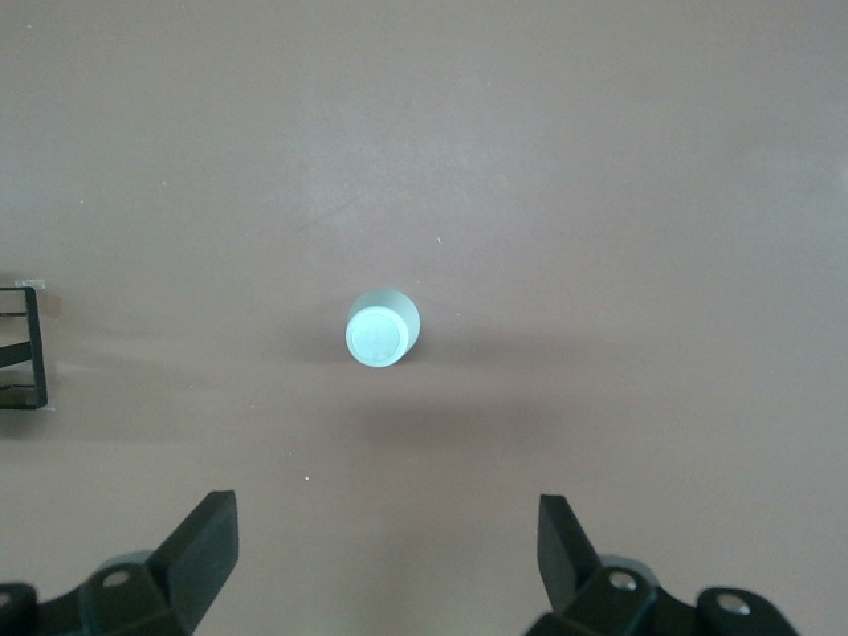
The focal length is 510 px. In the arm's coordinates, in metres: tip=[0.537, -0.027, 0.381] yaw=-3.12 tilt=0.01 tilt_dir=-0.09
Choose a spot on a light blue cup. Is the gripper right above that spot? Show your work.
Light blue cup: pixel (384, 323)
Where the gripper would land: (415, 338)
Gap right in the image ≈ -0.026 m
Gap up in the image ≈ 0.023 m
Image right, in the arm's axes = (cos(yaw), sin(yaw)) = (cos(-3.12), sin(-3.12)) = (-1.000, -0.022)
Image up, in the arm's axes = (-sin(yaw), cos(yaw)) = (0.022, -1.000)
Move = gap right · image right + gap up · image up = -0.026 · (-1.000, -0.022) + 0.023 · (0.022, -1.000) = (0.027, -0.022) m
Target = tip + move = (0.537, -0.027) + (0.027, -0.022) = (0.564, -0.049) m
Length of the move = √(0.027² + (-0.022)²) = 0.035 m
Lined up (within 0.02 m)? 0.035 ≥ 0.02, so no
